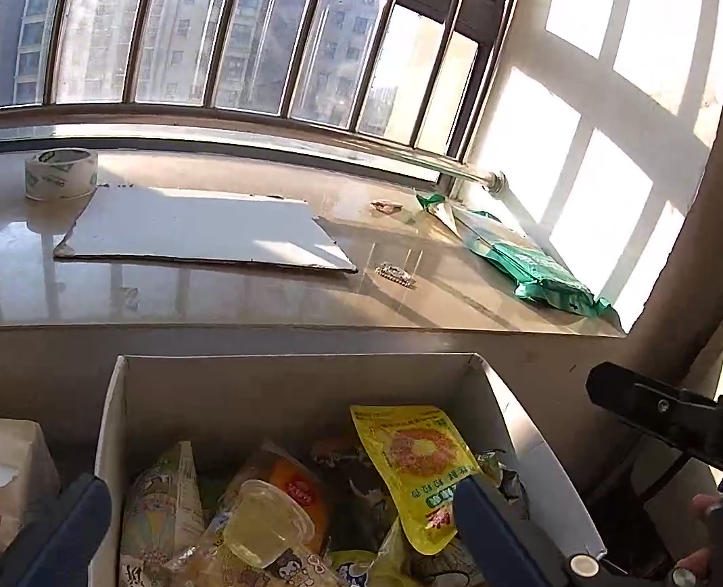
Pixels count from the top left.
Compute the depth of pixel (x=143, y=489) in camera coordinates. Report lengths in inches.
8.0 inches
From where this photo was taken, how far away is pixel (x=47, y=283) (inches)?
9.8 inches
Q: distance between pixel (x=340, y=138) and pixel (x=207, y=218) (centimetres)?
35.8 centimetres
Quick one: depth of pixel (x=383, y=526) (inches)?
9.4 inches
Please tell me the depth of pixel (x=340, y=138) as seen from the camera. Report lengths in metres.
0.694 metres
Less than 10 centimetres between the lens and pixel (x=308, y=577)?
no
